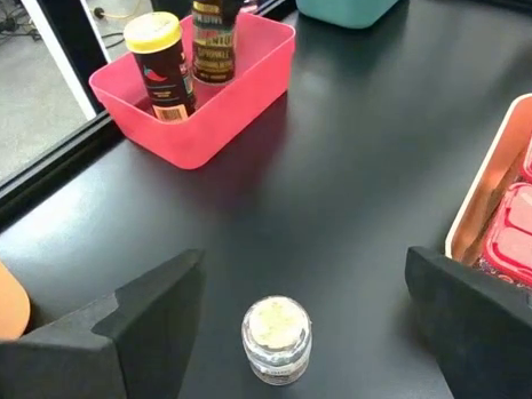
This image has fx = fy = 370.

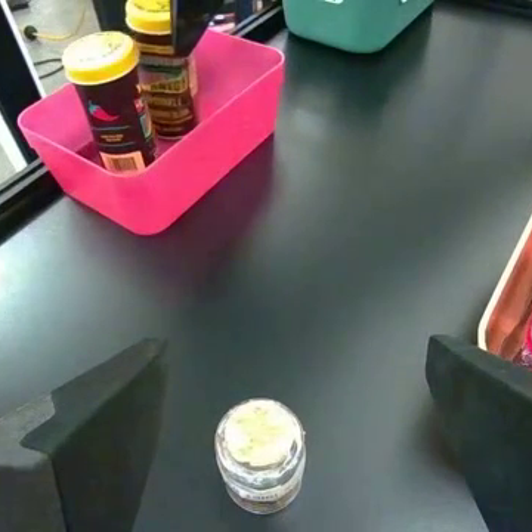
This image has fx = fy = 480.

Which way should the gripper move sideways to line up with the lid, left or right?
left
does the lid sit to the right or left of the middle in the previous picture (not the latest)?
left
